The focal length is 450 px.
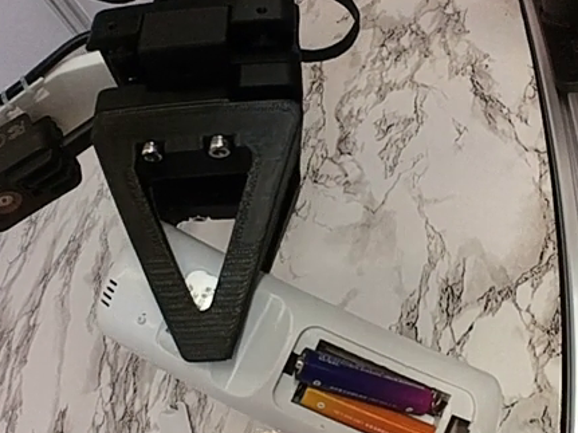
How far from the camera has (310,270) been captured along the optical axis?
1.040 feet

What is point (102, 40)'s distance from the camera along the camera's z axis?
12.3cm

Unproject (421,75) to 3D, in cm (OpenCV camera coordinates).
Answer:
(11.7, -12.7, 38.0)

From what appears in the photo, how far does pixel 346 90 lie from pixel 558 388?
31.2 centimetres

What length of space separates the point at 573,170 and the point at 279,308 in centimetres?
23.9

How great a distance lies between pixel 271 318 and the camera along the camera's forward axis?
0.445ft

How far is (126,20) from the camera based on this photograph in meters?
0.12

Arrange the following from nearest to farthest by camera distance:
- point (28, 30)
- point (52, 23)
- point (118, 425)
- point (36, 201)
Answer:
point (36, 201)
point (118, 425)
point (28, 30)
point (52, 23)

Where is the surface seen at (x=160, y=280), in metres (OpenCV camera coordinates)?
(-0.038, 0.019, 0.130)

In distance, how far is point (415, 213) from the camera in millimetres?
303

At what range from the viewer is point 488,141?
30.9cm

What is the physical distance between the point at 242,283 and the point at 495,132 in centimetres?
26.0

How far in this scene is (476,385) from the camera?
0.13 metres

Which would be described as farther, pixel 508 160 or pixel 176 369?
pixel 508 160

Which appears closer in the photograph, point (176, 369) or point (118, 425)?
point (176, 369)

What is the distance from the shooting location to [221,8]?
0.12m

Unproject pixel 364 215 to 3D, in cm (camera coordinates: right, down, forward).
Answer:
(5.4, -0.1, 32.3)

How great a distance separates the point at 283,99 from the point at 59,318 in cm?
40.0

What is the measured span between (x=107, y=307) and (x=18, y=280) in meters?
0.47

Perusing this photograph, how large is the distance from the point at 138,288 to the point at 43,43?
768 millimetres

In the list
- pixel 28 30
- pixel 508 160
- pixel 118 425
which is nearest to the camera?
pixel 508 160

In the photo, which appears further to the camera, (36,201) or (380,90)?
(380,90)

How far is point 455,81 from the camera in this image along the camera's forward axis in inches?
14.10
